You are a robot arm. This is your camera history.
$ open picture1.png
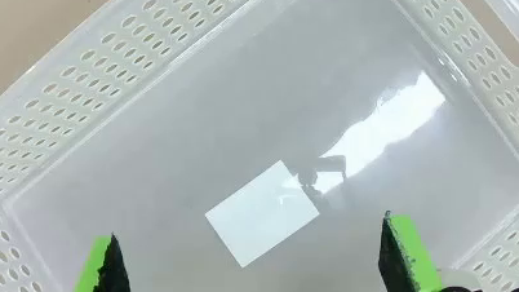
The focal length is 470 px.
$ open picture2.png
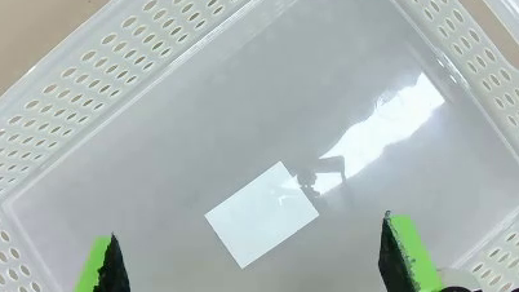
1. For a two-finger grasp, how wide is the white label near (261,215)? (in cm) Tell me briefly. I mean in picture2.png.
5 centimetres wide.
